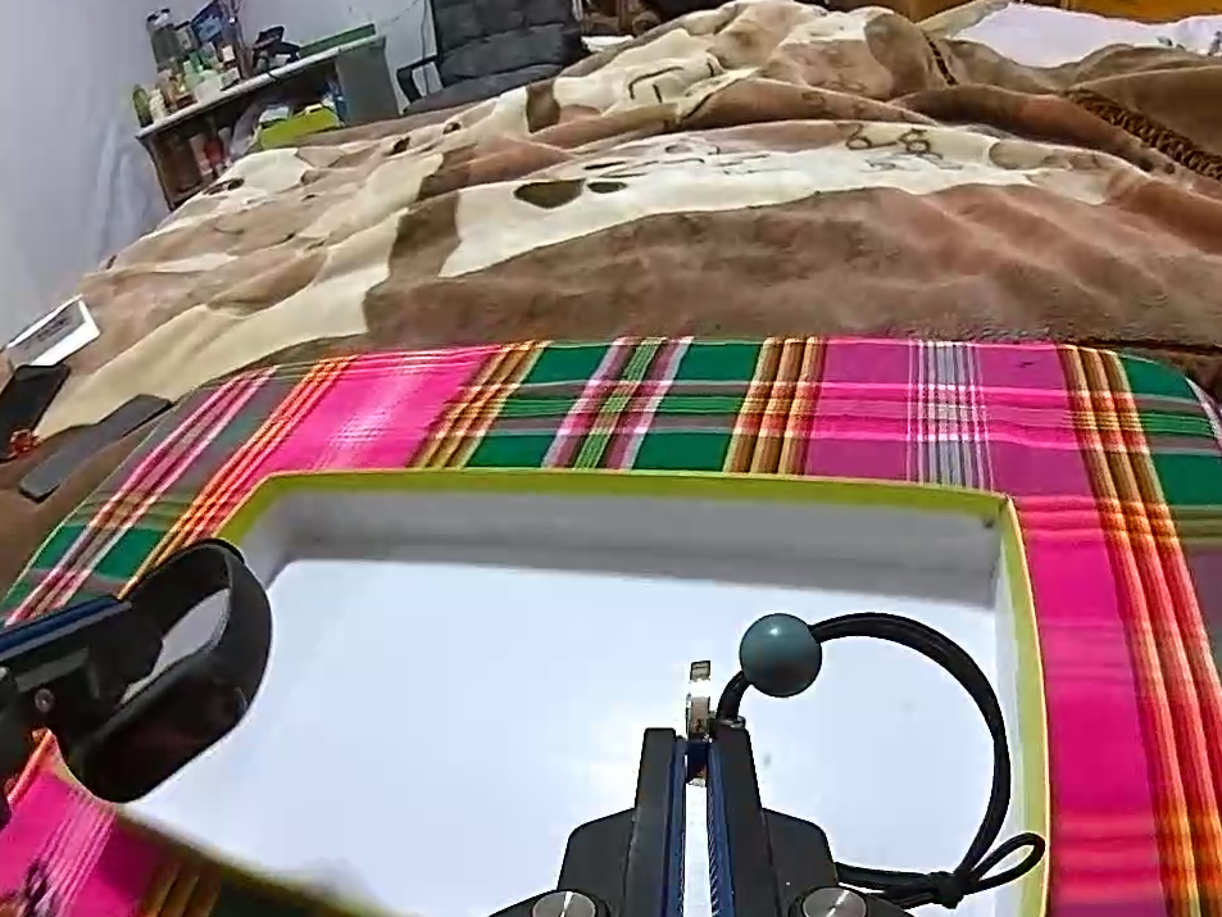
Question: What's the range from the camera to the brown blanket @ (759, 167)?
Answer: approx. 75.2 cm

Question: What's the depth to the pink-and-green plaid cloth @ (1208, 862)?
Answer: approx. 16.1 cm

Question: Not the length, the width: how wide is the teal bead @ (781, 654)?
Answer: approx. 1.2 cm

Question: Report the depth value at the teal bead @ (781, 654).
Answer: approx. 12.4 cm

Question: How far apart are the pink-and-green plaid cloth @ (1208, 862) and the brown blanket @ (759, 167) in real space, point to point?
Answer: approx. 76.7 cm

